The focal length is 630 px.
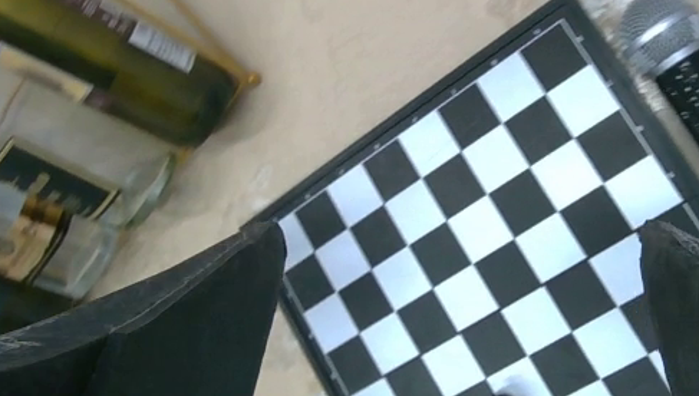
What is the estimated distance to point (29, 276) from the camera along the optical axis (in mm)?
567

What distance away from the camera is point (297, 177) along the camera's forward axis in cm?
52.2

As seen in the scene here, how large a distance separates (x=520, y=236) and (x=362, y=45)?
0.193 metres

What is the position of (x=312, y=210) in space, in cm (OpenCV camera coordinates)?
(-2.6, 0.9, 49.4)

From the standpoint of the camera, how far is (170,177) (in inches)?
21.60

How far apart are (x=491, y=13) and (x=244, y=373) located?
36.1 cm

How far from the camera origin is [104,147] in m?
0.511

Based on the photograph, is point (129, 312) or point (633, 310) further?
point (633, 310)

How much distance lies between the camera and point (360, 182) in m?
0.472

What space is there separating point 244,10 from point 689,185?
378 mm

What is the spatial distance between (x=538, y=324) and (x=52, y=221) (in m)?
0.397

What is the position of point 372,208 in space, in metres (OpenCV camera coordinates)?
(0.019, 0.008, 0.468)

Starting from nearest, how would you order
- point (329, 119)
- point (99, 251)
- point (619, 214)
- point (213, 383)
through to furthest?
point (213, 383)
point (619, 214)
point (329, 119)
point (99, 251)

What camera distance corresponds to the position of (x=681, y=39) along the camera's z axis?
0.334 metres

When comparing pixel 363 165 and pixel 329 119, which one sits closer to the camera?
pixel 363 165

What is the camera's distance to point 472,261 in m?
0.433

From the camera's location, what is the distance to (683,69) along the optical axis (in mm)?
339

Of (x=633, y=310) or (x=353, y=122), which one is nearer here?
(x=633, y=310)

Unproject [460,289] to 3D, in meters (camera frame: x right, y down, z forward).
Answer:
(0.079, 0.064, 0.439)

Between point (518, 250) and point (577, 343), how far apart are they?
73 mm

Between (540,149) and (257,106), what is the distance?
24.6 cm

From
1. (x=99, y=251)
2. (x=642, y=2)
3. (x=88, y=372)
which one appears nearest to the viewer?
(x=88, y=372)

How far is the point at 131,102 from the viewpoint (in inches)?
18.98
